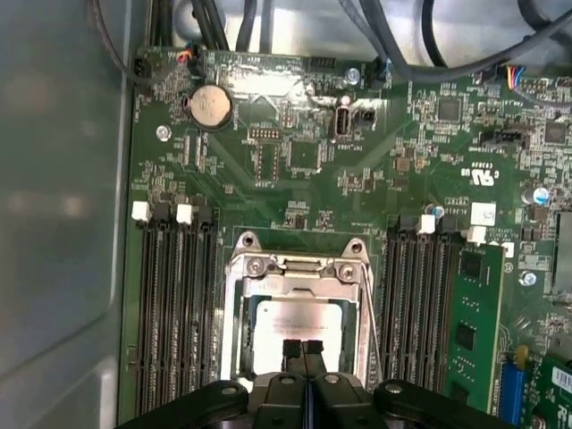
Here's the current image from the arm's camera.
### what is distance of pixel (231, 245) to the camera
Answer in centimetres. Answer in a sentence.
The estimated depth of pixel (231, 245) from the camera is 18 cm.

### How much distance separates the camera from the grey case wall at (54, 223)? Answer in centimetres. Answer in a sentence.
Along the camera's viewing axis, the grey case wall at (54, 223) is 13 cm out.

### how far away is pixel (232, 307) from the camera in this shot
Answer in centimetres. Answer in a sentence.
The estimated depth of pixel (232, 307) from the camera is 18 cm.

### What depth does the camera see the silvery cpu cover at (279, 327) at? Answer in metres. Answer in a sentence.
From where the picture was taken, the silvery cpu cover at (279, 327) is about 0.18 m away.

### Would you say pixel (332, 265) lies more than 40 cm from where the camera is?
no

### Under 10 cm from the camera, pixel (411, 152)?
no

